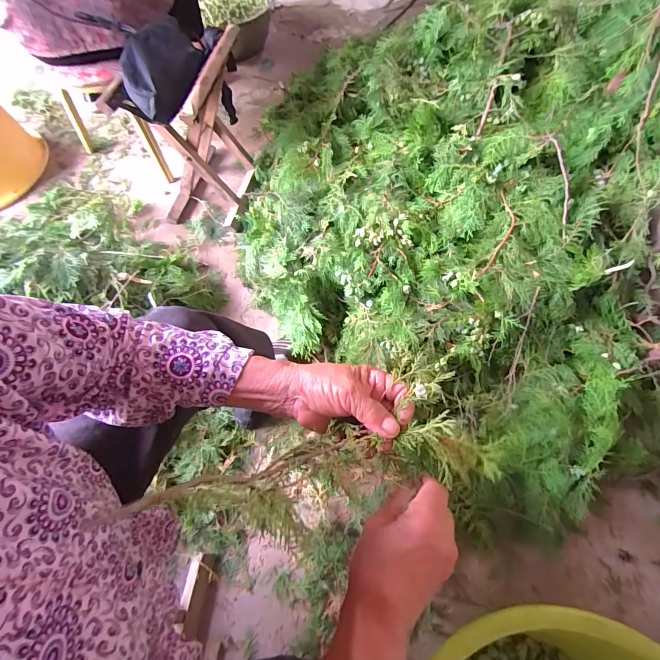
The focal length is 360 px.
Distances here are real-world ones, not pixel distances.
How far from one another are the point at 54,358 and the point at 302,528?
0.56 m

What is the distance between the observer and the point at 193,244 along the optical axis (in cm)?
97.6

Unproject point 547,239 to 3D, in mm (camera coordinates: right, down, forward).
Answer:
(422, -175, 704)

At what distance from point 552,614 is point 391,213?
693 mm

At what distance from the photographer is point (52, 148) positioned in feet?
3.81

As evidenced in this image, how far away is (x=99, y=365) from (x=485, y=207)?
72.1 centimetres

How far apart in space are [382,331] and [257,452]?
1.150 feet

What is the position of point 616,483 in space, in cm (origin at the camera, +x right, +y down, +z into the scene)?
(53.5, 28.6, 67.9)

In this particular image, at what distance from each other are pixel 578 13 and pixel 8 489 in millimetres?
1352

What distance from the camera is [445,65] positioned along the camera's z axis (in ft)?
3.14

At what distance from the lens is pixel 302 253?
84.9cm

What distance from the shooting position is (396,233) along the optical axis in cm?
78.0

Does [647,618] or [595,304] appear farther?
[595,304]

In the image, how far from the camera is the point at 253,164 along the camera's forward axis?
1.06 metres

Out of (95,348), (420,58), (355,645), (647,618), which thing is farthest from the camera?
(420,58)

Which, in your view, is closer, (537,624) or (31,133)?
(537,624)

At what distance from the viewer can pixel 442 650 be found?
1.485ft

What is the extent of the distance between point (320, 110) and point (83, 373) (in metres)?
0.93

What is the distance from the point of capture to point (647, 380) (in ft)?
2.27

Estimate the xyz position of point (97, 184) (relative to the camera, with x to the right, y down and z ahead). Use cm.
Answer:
(-69.3, -43.3, 108.2)

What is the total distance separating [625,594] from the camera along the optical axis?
1.970 feet

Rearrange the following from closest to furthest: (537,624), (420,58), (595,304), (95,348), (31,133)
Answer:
(95,348) → (537,624) → (595,304) → (420,58) → (31,133)

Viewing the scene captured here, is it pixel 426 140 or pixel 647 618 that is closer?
pixel 647 618
